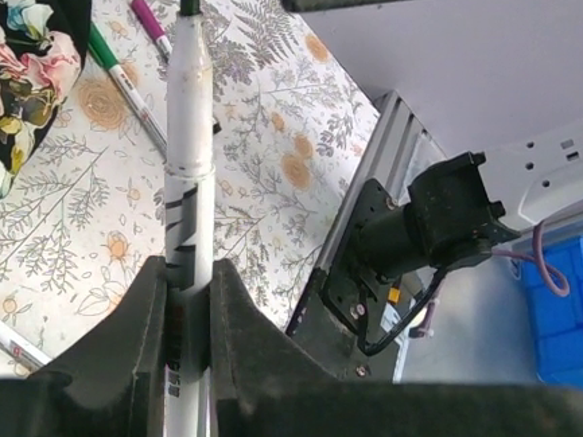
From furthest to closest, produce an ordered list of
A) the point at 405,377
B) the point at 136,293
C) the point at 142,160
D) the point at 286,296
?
the point at 405,377, the point at 286,296, the point at 142,160, the point at 136,293

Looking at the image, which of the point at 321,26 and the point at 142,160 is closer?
the point at 142,160

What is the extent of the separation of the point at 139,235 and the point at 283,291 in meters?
0.146

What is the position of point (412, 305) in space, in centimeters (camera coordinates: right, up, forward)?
(12.4, -9.2, 64.5)

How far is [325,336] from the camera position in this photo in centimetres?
51.8

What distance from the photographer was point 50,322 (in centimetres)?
33.5

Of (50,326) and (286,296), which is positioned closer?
(50,326)

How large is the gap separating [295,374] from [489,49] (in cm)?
77.8

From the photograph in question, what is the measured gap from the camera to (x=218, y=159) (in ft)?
1.670

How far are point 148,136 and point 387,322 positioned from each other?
0.985ft

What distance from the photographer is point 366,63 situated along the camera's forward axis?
2.723 ft

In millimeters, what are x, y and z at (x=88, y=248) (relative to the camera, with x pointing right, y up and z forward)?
(-136, -20, 374)

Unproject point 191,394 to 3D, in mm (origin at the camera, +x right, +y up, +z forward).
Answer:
(-21, -37, 121)

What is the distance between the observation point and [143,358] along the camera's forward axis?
3.22 inches

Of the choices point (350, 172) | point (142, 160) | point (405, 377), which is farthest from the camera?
point (350, 172)

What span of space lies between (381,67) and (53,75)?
0.555m

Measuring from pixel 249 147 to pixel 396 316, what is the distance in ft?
0.750

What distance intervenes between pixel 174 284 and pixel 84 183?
30.3 cm

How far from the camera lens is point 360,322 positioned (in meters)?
0.551

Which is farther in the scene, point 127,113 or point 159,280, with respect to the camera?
point 127,113

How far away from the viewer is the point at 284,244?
0.531 metres

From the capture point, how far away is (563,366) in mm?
779

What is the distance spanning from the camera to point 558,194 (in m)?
0.477
